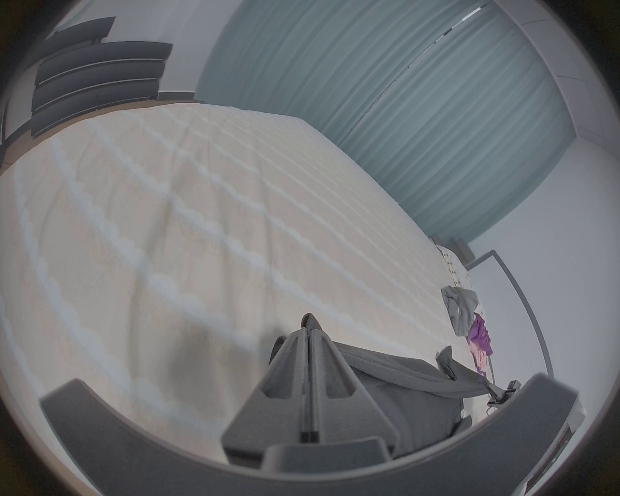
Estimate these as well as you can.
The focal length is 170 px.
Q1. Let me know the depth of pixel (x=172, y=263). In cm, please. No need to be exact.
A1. 12

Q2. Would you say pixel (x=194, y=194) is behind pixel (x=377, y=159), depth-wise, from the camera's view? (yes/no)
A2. no

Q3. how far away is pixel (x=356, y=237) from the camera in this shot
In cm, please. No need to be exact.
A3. 36

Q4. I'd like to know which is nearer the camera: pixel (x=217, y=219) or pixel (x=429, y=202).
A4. pixel (x=217, y=219)

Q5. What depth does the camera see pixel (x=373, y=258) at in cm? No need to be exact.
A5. 36

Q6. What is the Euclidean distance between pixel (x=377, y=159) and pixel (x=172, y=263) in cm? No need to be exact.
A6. 154

